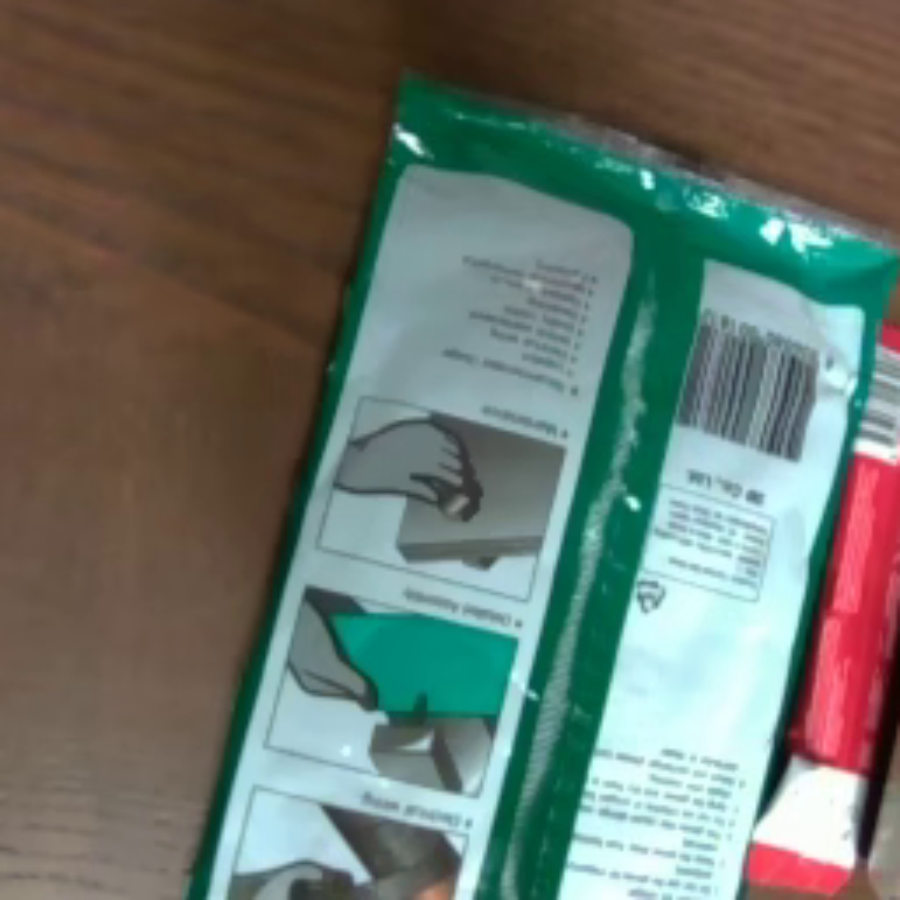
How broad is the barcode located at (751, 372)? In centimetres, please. 3.4 centimetres
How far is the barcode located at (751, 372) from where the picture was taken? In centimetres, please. 29.0 centimetres
